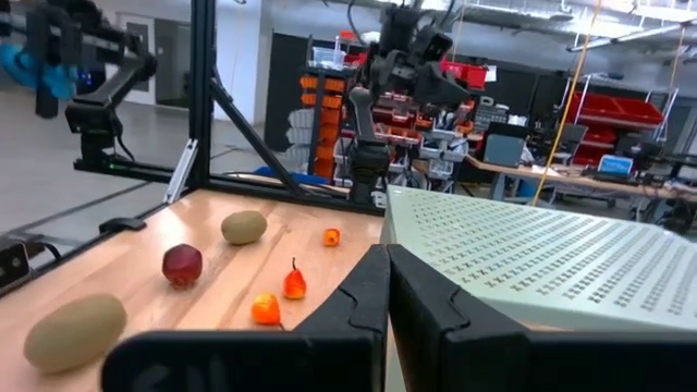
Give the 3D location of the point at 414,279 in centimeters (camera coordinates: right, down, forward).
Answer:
(1.5, 1.8, 7.9)

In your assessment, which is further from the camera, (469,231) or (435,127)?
(435,127)

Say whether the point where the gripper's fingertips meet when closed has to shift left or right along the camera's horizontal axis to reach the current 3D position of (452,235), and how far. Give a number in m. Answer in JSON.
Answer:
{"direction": "right", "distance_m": 0.072}

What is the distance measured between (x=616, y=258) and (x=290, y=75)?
4.360 meters

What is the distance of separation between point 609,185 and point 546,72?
2.778 meters

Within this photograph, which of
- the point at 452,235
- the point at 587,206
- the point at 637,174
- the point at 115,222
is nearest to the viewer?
the point at 452,235

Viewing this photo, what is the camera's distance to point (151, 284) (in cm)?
41.9

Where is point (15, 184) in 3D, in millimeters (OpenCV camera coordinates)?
(-2606, -105, 2717)

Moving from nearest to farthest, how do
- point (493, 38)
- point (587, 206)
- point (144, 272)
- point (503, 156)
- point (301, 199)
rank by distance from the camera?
point (144, 272)
point (301, 199)
point (503, 156)
point (587, 206)
point (493, 38)

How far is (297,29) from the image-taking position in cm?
463.5

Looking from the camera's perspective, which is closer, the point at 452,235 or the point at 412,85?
the point at 452,235

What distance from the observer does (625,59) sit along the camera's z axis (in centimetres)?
456.7

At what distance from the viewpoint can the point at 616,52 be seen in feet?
15.003

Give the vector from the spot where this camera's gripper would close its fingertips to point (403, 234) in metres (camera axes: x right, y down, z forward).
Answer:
(0.031, 0.010, 0.163)

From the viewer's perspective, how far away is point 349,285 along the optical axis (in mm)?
75

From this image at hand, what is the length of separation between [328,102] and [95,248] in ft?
8.020

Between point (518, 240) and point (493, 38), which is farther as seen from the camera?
point (493, 38)

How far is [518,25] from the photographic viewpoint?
4.580 m

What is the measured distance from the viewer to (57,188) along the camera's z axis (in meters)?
2.770

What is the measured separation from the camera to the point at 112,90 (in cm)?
72.9

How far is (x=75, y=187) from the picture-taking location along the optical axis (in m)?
2.851

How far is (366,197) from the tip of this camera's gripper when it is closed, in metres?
0.671

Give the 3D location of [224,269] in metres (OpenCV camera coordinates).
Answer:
(-0.169, 0.097, 0.474)

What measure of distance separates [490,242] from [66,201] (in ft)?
10.420

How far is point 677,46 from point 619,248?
19.652 feet

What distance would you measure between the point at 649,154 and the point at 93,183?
482.4 centimetres

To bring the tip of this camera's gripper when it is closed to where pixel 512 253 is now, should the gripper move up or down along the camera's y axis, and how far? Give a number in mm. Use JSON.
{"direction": "down", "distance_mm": 23}
